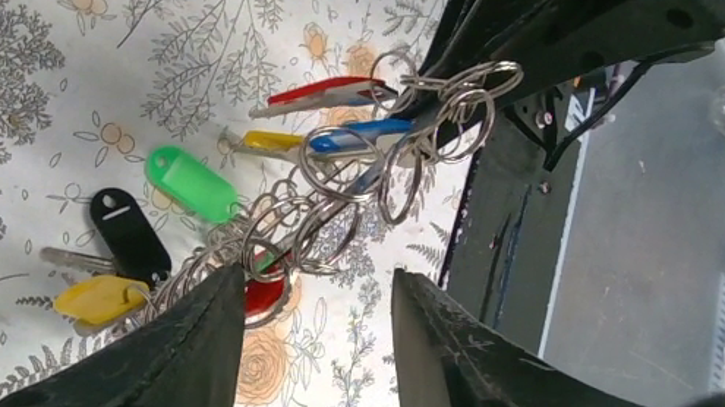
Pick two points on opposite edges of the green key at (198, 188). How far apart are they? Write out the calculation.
True size ~ 4.9 cm
Opposite edges: (149, 155), (233, 211)
Size in pixels = sqrt((233 - 149)**2 + (211 - 155)**2) = 101 px
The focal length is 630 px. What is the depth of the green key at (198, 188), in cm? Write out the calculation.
Depth = focal length * true size / size in pixels = 630 * 4.9 / 101 = 30.6 cm
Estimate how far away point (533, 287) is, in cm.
48.5
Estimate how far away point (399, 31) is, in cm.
41.3
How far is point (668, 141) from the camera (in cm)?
67.4
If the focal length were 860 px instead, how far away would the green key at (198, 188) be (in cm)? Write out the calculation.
Depth = focal length * true size / size in pixels = 860 * 4.9 / 101 = 41.7 cm
